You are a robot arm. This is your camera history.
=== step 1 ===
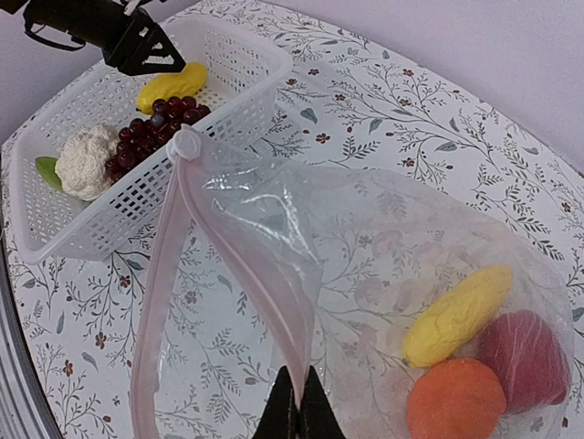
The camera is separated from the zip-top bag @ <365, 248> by 30 centimetres.
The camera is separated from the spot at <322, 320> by 27 centimetres.
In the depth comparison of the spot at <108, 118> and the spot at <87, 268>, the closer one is the spot at <87, 268>.
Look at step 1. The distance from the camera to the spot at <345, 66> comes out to 44 centimetres.
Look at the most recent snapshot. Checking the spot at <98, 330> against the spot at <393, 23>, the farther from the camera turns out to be the spot at <393, 23>.
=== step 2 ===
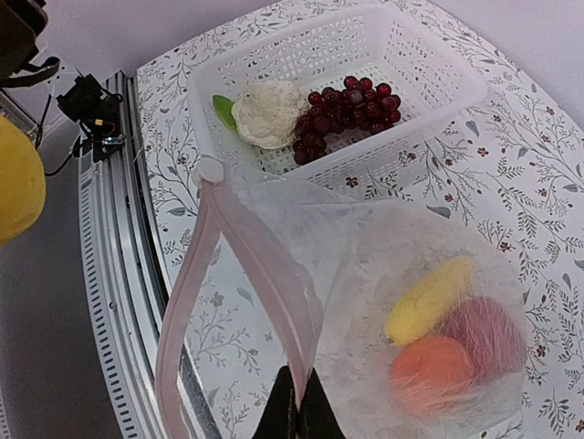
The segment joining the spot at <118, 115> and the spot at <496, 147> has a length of 70 centimetres.
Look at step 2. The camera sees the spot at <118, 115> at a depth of 57 centimetres.
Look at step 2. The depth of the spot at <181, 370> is 33 centimetres.
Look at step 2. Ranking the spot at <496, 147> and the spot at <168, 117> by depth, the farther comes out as the spot at <168, 117>.
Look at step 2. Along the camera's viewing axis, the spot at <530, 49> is 40 centimetres out.
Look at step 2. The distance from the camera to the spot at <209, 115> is 38 centimetres.
